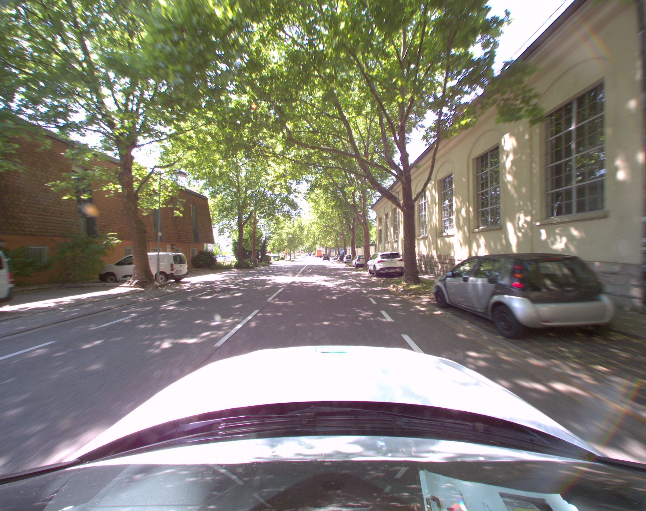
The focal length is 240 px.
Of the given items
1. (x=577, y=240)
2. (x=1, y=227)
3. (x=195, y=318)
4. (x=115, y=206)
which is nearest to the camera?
(x=195, y=318)

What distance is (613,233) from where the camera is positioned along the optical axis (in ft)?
18.9

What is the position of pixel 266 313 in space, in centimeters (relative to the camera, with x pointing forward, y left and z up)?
(637, 162, -154)

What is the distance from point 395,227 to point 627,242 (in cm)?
2011

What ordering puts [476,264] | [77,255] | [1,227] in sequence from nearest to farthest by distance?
[476,264] → [1,227] → [77,255]

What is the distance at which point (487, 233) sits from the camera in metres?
10.4

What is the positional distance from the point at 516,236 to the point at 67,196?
21.3 metres

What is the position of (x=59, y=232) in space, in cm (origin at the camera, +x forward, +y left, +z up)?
(1234, 1369, 110)

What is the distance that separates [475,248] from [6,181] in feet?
69.2

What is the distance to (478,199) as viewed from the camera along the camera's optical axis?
11413 millimetres

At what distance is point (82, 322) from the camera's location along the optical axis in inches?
230

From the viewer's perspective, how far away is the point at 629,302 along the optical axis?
544cm

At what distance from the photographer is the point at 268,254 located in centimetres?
5085

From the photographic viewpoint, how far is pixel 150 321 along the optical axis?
586 centimetres

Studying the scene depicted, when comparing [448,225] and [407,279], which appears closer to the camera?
[407,279]

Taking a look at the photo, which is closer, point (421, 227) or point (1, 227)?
point (1, 227)

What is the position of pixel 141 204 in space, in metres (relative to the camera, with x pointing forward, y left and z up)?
(13.44, 10.34, 2.70)

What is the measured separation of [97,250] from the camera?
12.0m

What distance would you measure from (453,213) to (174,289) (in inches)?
583

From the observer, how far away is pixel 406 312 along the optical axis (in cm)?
630

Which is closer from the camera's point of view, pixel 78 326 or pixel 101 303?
pixel 78 326

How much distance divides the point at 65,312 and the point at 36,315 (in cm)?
56

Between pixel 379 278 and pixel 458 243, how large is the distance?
481cm
